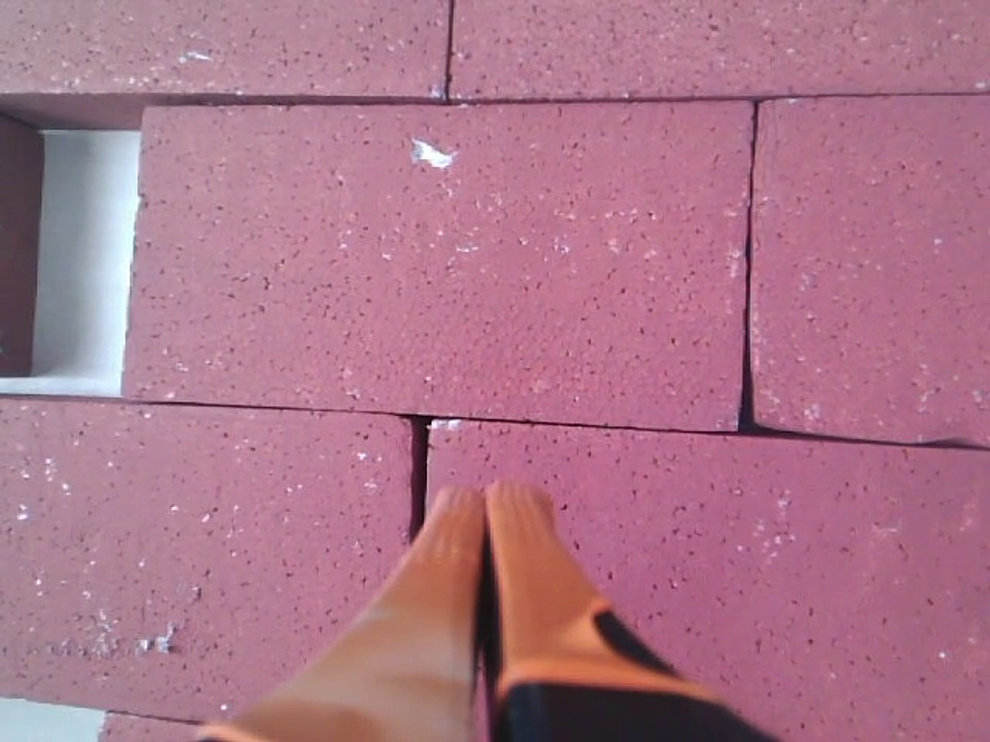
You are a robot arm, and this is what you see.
[INFO] tool tip to the brick at pixel (x=871, y=305) along axis (millimeters): 145
[INFO] the brick at pixel (x=871, y=305) horizontal side vs hand: right
